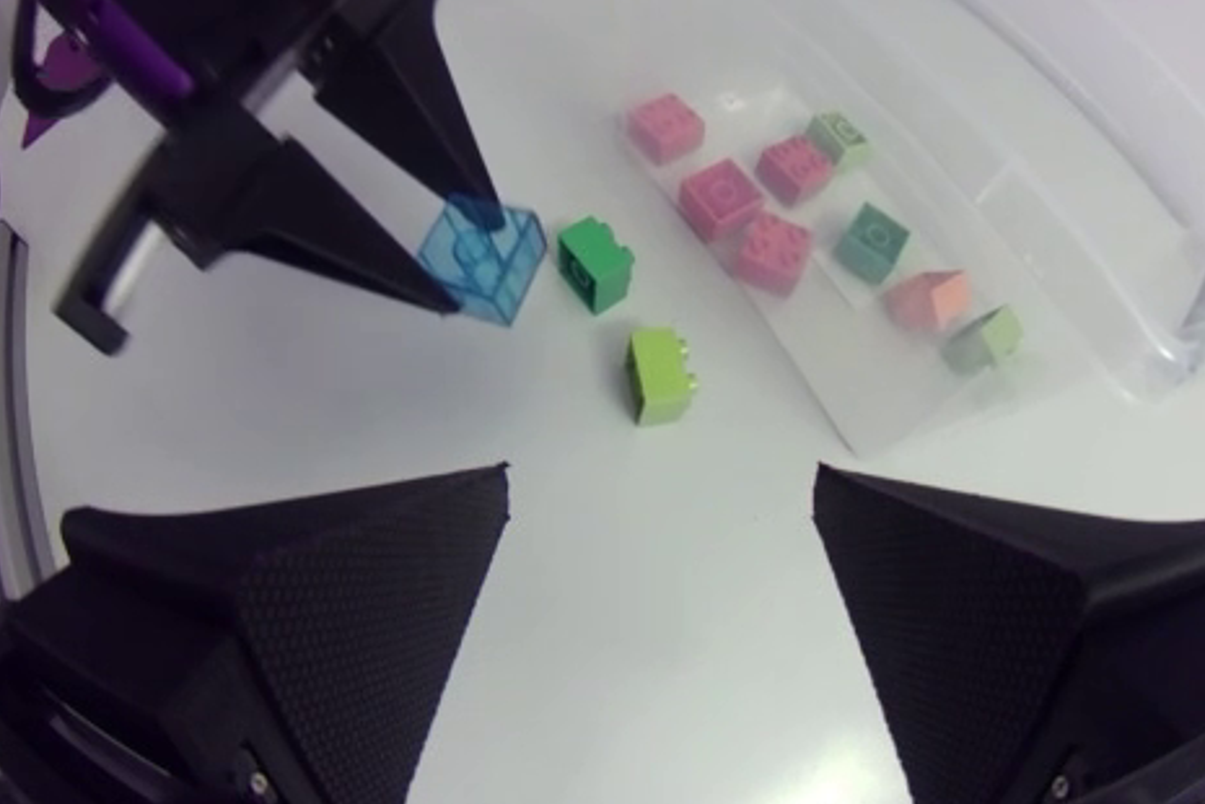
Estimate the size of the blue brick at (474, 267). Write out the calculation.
Physical size ~ 3.4 cm
Endpoints: (457, 307), (501, 204)
Apparent size = sqrt((501 - 457)**2 + (307 - 204)**2) = 112 px
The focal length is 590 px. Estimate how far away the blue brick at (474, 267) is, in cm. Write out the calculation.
Distance from the camera = focal length * physical size / apparent size = 590 * 3.4 / 112 = 17.9 cm
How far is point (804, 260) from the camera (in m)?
0.228
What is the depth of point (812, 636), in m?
0.223
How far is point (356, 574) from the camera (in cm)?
5.9
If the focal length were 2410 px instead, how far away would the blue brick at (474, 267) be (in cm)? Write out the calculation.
Distance from the camera = focal length * physical size / apparent size = 2410 * 3.4 / 112 = 73.2 cm
